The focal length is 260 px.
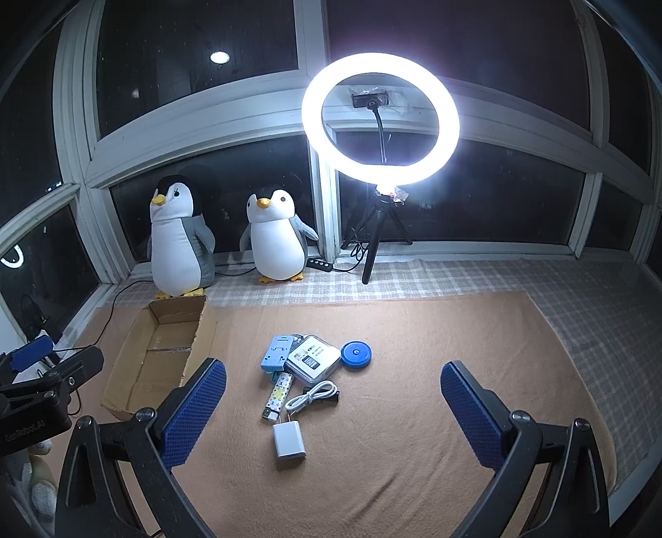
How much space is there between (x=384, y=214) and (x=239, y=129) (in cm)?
35.6

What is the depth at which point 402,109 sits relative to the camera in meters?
0.401

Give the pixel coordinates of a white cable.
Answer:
(310,398)

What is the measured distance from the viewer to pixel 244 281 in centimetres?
60.5

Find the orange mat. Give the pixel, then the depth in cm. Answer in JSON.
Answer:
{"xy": [414, 414], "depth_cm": 31.4}

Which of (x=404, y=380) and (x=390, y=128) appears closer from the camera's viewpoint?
(x=404, y=380)

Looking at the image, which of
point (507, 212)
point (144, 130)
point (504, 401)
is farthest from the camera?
point (507, 212)

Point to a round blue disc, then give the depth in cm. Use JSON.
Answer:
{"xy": [356, 355], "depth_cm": 39.4}

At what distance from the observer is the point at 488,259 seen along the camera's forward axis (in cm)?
61.7

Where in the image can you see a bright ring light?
(381, 120)

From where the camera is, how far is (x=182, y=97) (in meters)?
0.374

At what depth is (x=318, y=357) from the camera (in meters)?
0.381

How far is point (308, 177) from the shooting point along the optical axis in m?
0.560

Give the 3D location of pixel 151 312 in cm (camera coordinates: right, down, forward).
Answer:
(-39.9, 5.5, 46.0)

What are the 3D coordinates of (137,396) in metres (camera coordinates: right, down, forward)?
(-0.349, 0.195, 0.327)

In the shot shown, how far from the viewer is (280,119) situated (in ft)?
1.380

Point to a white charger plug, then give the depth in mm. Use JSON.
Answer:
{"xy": [289, 445], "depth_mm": 271}

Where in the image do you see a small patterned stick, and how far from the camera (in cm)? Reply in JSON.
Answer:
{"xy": [278, 397], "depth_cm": 33.9}

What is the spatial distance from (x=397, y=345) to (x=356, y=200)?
0.346 metres

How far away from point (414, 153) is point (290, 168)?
28.7 cm

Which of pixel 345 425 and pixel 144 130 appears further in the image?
pixel 144 130

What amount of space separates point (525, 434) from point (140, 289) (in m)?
0.848

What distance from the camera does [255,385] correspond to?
0.370m
